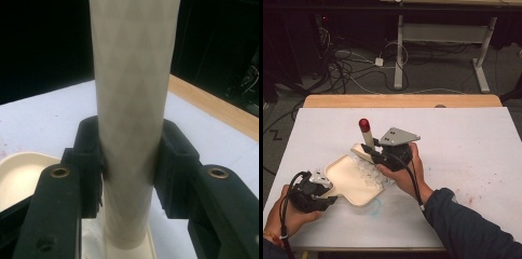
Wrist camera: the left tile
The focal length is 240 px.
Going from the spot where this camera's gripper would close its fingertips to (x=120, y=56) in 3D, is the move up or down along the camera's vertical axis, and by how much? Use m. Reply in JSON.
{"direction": "up", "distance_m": 0.027}

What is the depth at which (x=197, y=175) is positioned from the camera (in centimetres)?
7.5

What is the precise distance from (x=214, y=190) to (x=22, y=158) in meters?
0.214

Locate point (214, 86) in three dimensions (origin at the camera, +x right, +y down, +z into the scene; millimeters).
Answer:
(513, -261, 1490)

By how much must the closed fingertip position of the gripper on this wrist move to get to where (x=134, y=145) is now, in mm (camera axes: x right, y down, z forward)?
(4, -1, -31)

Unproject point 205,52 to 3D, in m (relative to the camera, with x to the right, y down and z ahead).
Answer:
(0.417, -0.428, 1.343)

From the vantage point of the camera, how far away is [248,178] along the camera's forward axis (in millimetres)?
286

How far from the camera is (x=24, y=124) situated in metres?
0.316

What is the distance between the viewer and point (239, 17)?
1.233 metres

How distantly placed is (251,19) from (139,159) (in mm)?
1426

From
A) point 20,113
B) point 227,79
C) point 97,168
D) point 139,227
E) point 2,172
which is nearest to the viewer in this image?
point 97,168

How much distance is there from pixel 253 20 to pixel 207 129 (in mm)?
1167

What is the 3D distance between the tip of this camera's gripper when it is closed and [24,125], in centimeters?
24.8

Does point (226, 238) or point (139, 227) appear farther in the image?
point (139, 227)

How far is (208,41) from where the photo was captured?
1.305 meters

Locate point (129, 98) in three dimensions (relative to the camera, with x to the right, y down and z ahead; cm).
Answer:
(0.0, -0.9, 7.2)

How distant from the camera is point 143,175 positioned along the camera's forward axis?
0.093m

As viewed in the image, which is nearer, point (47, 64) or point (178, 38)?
point (47, 64)

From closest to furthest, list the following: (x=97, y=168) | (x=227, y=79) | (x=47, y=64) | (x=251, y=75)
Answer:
(x=97, y=168), (x=47, y=64), (x=227, y=79), (x=251, y=75)

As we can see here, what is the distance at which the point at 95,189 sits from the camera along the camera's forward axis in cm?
7.8

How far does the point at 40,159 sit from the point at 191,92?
34.8 cm

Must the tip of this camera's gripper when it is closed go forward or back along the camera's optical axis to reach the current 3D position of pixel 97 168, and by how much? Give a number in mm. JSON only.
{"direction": "back", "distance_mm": 35}

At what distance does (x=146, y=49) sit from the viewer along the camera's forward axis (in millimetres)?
64

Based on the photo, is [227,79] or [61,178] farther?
[227,79]

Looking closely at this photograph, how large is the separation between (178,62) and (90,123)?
53.64 inches

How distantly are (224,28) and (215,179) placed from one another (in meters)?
1.391

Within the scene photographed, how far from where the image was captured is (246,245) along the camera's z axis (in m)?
0.049
